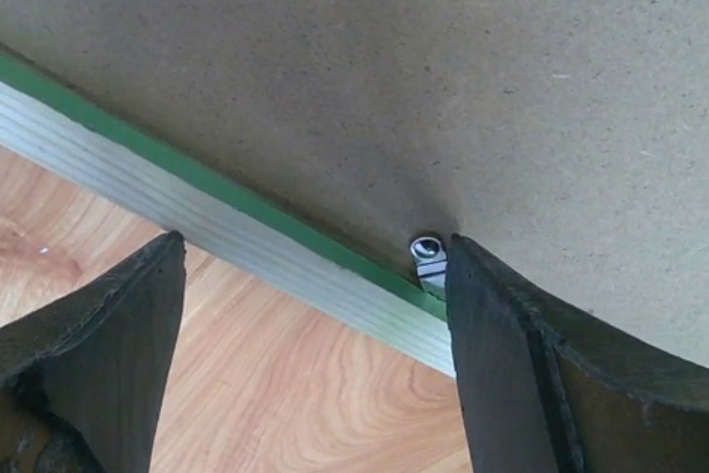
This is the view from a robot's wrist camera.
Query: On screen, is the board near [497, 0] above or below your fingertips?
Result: Above.
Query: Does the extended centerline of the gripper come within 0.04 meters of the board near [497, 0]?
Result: Nope.
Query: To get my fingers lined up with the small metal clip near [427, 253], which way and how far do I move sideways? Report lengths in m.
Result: 0.027 right
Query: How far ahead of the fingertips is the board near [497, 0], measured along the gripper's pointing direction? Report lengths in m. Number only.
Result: 0.017
